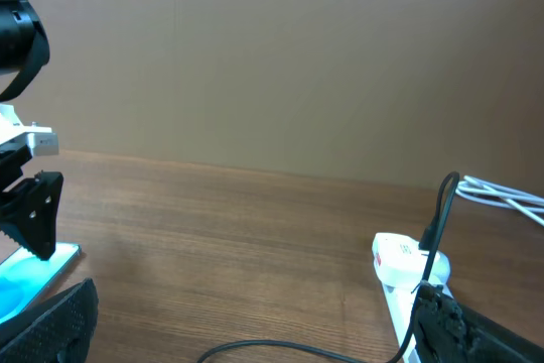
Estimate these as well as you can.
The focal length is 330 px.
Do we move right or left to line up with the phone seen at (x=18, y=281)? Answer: Left
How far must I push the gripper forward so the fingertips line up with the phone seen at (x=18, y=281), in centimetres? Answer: 18.2 cm
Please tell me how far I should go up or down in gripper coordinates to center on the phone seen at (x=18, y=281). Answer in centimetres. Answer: Down by 15.9 cm
